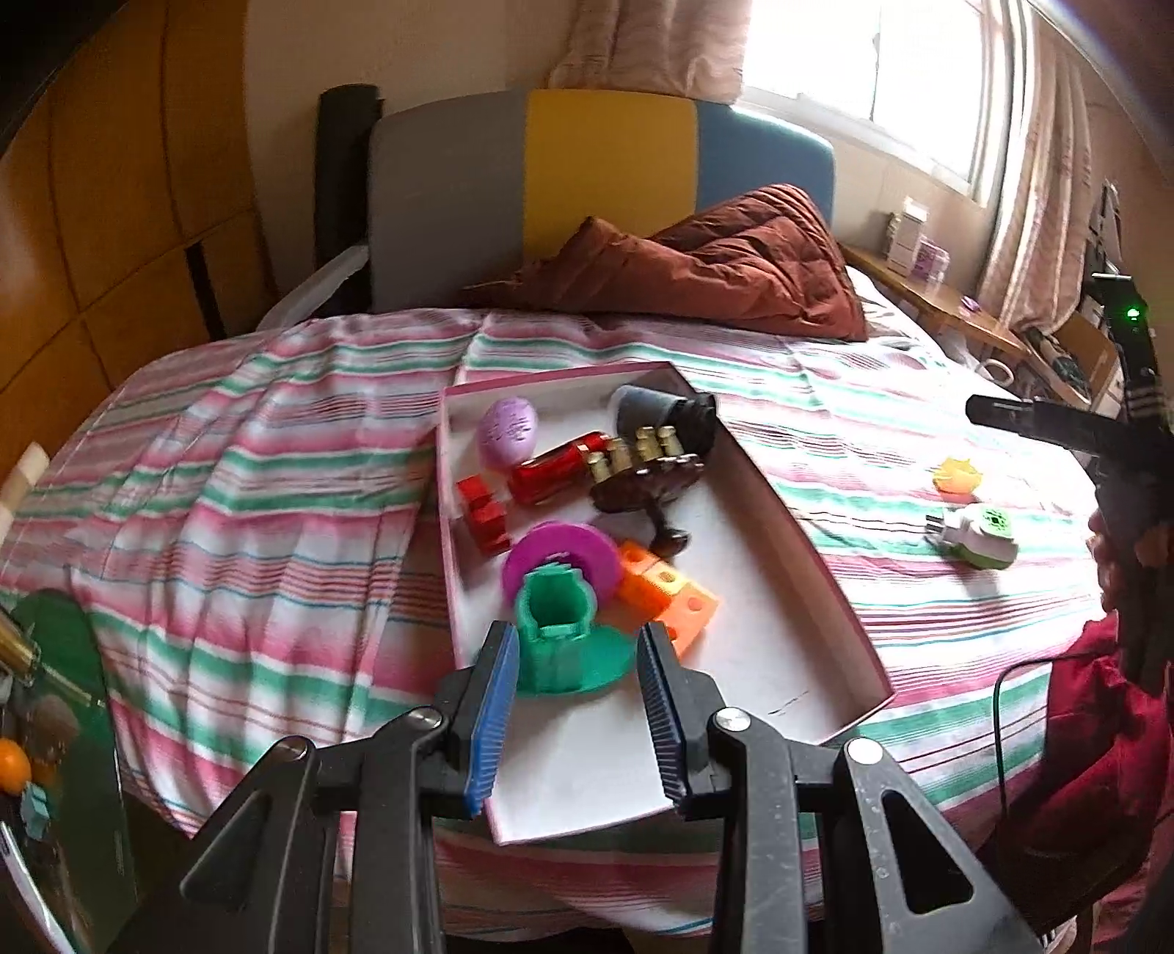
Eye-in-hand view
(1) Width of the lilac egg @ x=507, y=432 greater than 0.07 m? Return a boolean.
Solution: False
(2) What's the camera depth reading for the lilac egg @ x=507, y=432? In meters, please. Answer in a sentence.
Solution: The camera's distance to the lilac egg @ x=507, y=432 comes out to 0.274 m.
